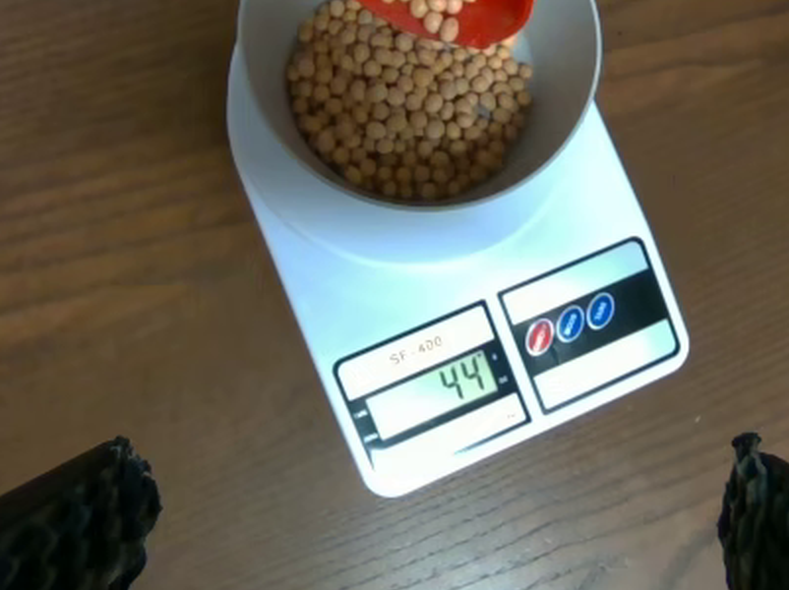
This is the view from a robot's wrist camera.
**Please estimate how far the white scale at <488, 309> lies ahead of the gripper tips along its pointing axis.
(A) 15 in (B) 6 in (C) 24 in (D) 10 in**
B

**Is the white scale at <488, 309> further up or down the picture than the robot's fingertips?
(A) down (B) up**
B

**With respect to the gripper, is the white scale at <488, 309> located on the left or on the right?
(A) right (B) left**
A

